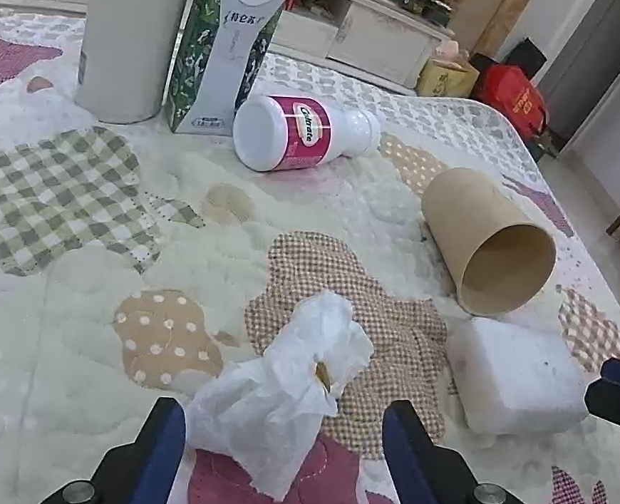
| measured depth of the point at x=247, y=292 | 21 centimetres |
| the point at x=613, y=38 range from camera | 300 centimetres |
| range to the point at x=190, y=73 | 26 centimetres |
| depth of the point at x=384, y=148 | 38 centimetres |
